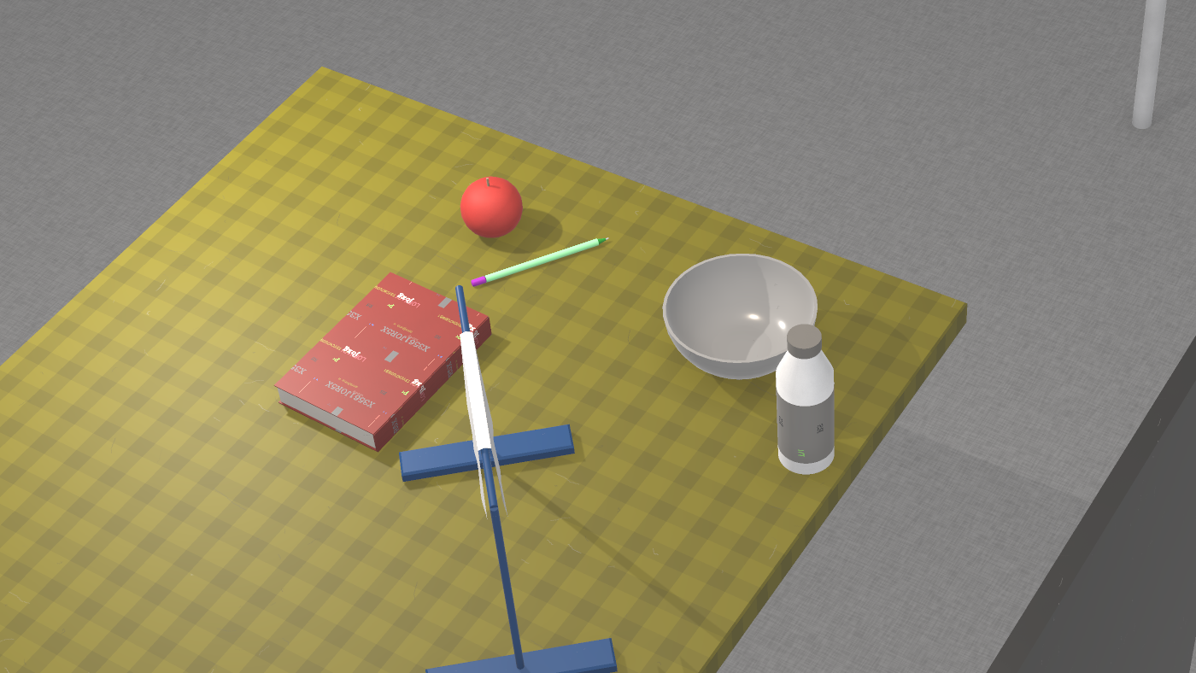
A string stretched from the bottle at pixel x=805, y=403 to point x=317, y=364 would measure 0.5 m.
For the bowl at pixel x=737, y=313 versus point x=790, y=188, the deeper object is point x=790, y=188.
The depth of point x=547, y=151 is 2.4 m.
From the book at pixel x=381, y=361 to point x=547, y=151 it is 0.4 m.
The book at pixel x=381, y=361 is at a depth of 2.2 m.
